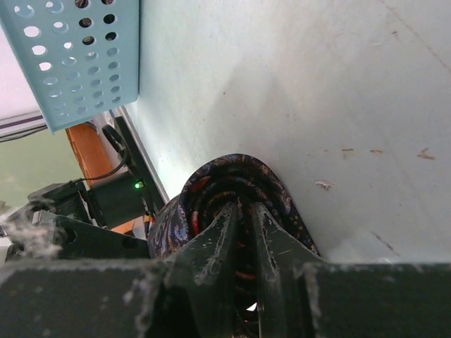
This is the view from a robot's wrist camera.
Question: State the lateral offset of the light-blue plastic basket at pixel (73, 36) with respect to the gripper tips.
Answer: 11.2cm left

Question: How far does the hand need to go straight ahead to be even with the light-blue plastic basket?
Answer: Approximately 11.3cm

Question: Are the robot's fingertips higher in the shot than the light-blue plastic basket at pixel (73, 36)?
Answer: No

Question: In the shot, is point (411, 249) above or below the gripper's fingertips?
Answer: Below

